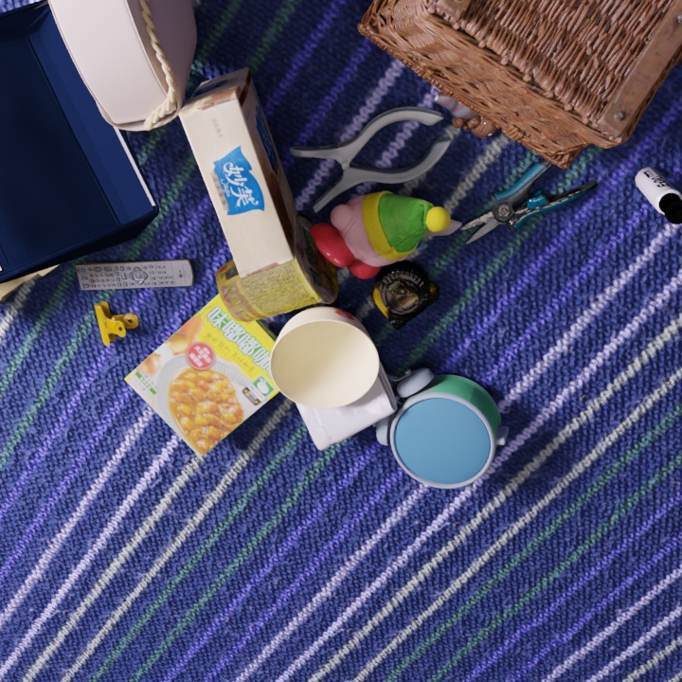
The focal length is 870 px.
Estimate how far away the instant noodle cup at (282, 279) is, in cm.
93.8
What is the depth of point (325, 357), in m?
0.92
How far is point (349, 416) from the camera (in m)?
0.99
